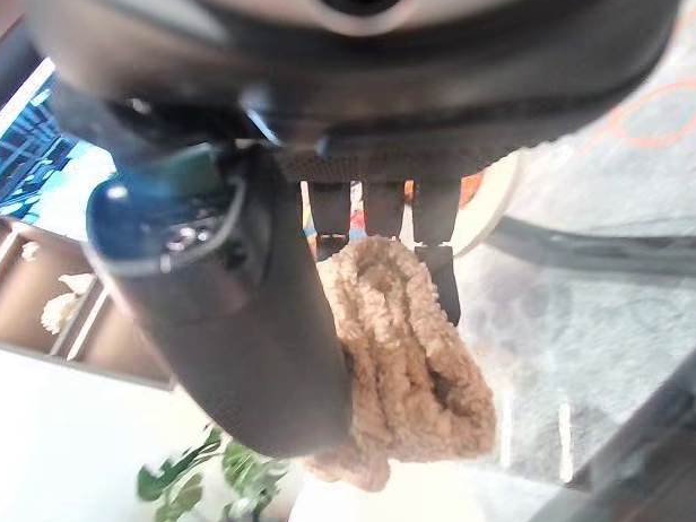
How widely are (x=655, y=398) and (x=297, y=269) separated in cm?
22.0

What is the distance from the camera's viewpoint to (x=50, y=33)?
42mm

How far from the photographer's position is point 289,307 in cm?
6.0

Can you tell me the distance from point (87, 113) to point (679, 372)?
0.25m

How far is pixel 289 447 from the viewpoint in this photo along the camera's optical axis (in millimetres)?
78

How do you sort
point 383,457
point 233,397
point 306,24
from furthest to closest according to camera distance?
point 383,457 > point 233,397 > point 306,24

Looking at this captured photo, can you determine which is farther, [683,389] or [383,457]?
[683,389]

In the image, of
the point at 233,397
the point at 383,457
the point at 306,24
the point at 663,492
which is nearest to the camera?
the point at 306,24

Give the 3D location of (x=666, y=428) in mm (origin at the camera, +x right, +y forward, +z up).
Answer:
(165, 168, -87)

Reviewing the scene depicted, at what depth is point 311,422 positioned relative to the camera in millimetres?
77

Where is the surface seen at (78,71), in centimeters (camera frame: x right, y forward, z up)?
(-3.6, 4.5, 2.5)

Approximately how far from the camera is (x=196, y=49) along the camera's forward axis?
42 mm

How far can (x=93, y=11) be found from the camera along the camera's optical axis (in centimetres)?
4.0

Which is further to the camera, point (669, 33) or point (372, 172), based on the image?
point (372, 172)

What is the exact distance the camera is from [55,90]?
0.05m

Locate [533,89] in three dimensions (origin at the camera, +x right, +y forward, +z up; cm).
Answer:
(2.7, 4.9, 2.5)

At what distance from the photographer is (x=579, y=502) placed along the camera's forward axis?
191 millimetres

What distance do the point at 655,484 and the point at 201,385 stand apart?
23.4 cm

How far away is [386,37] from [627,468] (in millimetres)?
245

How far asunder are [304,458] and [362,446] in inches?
0.62

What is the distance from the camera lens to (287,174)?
0.239 ft

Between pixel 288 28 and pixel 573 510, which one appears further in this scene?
pixel 573 510
